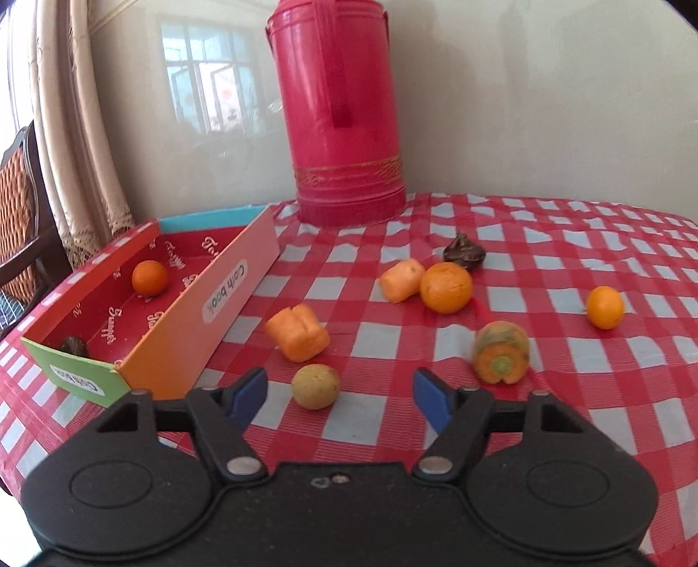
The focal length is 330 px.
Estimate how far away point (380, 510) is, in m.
0.046
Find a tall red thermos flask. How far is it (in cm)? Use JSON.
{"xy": [328, 46], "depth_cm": 26.0}
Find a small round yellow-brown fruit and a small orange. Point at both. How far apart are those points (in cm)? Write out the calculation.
Small round yellow-brown fruit: at (316, 382), depth ≈ 17.0 cm
Small orange: at (447, 284), depth ≈ 21.6 cm
Difference across the image ≈ 10.2 cm
Depth difference = 21.6 - 17.0 = 4.6 cm
Total distance = √(difference across the image² + depth difference²) = √(10.2² + 4.6²) = 11.2 cm
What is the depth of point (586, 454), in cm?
5.0
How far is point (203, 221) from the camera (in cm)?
34.7
